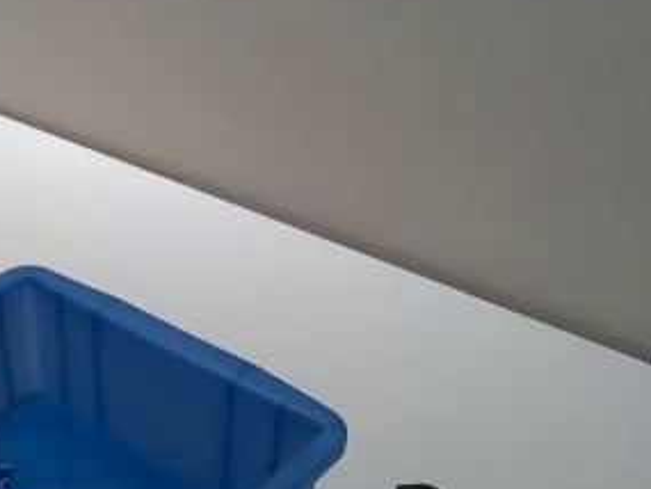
Depth comparison of the point at [307, 197] and the point at [21, 97]: the farther is the point at [21, 97].
The estimated depth of the point at [71, 478] from the camera is 38.3 centimetres.
From the lens, the point at [464, 385] is about 48.3 centimetres away.
